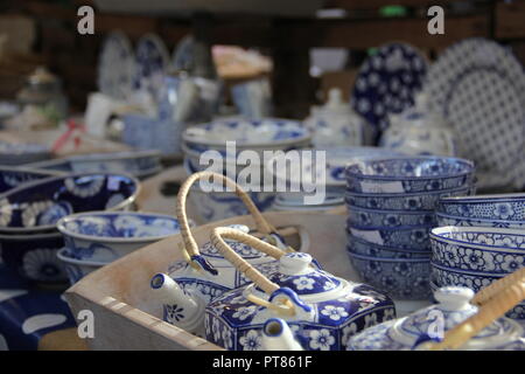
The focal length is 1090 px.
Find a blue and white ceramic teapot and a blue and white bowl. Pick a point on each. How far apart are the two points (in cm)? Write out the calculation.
Blue and white ceramic teapot: at (291, 300), depth ≈ 92.7 cm
Blue and white bowl: at (107, 164), depth ≈ 168.6 cm
Difference across the image ≈ 29.4 cm
Depth difference = 168.6 - 92.7 = 75.9 cm
Straight-line distance = √(difference across the image² + depth difference²) = √(29.4² + 75.9²) = 81.4 cm
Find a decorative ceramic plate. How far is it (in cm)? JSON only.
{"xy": [389, 83], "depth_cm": 195.0}
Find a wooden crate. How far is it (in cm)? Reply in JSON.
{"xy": [138, 268], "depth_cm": 114.5}
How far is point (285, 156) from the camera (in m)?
1.42
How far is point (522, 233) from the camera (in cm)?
99.6
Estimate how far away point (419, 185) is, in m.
1.10
